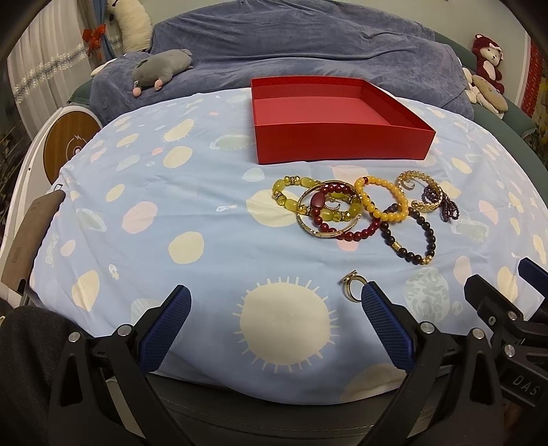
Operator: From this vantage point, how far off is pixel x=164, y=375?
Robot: Its depth is about 10.6 centimetres.
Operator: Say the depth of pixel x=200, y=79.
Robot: Close to 79.1 centimetres.
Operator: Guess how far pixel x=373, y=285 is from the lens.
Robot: Roughly 10.1 centimetres.
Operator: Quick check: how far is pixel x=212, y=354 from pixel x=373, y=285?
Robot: approx 11.0 centimetres
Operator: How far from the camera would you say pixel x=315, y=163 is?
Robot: 23.3 centimetres or so.
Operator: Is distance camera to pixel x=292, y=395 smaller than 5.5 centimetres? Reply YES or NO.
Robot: NO.
